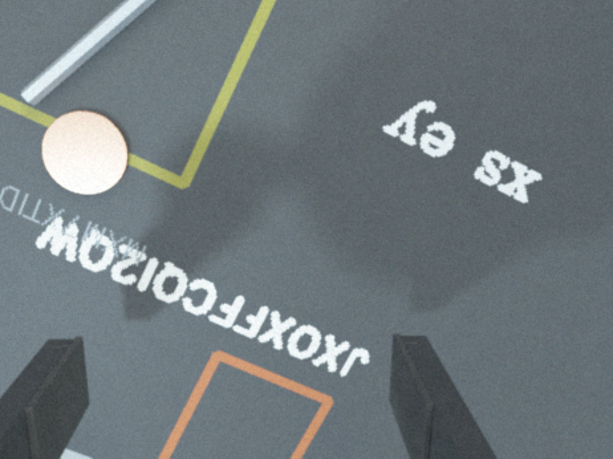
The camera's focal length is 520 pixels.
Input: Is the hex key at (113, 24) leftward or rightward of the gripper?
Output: The lateral correction needed for the hex key at (113, 24) is to the left.
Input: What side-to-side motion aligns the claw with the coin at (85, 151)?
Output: The lateral move that lines the hand up with the coin at (85, 151) is 4.0 centimeters to the left.
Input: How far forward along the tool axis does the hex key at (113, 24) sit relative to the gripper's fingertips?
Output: Depth-wise, along the approach, the hex key at (113, 24) lies in front of the fingers by 2.2 centimeters.
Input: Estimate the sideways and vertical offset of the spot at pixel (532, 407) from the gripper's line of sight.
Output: Before approaching the spot at pixel (532, 407), the arm must first move 8.8 centimeters to the right and 3.3 centimeters down.
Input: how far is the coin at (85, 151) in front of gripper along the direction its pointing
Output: Along where the gripper points, the separation between its tips and the coin at (85, 151) is 2.3 centimeters.
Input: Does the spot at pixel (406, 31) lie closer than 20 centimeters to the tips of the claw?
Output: Yes
